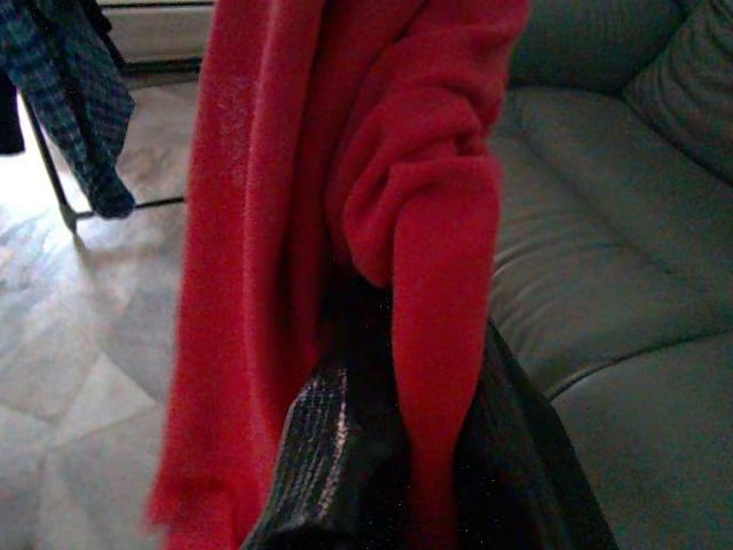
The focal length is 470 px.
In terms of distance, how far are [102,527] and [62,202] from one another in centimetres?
65.8

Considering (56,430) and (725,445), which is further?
(56,430)

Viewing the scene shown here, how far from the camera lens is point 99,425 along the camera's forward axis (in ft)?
2.376

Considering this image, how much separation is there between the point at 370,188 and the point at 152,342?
863 millimetres

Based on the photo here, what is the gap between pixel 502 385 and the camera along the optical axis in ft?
0.197

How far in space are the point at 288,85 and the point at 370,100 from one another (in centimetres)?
1.3

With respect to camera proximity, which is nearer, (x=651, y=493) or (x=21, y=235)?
(x=651, y=493)

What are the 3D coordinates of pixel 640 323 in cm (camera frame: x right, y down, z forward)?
(26.4, 4.9, 43.9)

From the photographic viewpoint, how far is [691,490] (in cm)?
35.1

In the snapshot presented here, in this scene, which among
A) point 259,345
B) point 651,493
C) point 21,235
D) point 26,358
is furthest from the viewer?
point 21,235

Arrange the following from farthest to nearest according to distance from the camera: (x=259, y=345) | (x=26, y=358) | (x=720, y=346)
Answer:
(x=26, y=358), (x=720, y=346), (x=259, y=345)

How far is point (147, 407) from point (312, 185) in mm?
791

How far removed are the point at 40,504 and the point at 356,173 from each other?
801 mm

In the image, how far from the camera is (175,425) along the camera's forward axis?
10.3 cm

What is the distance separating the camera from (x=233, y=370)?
0.098 metres

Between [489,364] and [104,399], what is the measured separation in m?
0.842

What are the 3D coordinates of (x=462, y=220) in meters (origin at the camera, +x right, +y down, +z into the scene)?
(0.012, -0.006, 0.058)

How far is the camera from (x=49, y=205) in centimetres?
105.2

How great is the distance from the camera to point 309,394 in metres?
0.062

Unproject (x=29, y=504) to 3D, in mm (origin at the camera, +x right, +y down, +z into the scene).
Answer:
(-463, 321, 643)

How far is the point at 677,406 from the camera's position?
38.7 cm

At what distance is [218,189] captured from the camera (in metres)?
0.092

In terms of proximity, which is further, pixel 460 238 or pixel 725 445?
pixel 725 445
